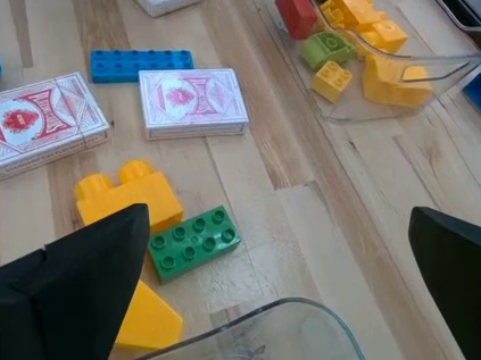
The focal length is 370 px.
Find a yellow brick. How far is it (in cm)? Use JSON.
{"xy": [331, 80], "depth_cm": 36.9}
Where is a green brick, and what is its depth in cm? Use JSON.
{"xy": [205, 236], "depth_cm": 27.4}
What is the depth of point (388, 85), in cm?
34.8
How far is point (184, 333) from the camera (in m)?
0.254
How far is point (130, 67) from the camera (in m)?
0.349
